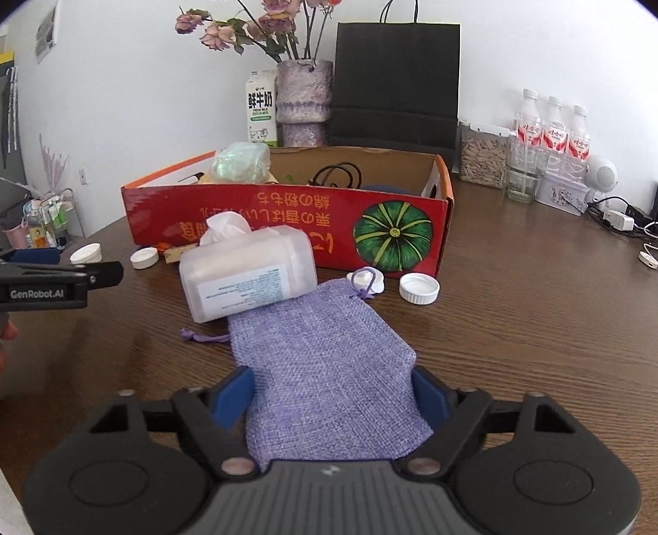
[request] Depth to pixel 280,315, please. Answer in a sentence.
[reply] The camera sees pixel 280,315 at a depth of 195 millimetres.
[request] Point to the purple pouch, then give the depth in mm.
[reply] 328,366, 151 millimetres
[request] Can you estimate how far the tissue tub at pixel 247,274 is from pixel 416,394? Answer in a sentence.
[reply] The estimated distance from the tissue tub at pixel 247,274 to pixel 416,394 is 117 millimetres.
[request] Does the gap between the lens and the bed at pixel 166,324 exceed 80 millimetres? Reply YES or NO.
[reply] This image doesn't seem to have a bed in it.
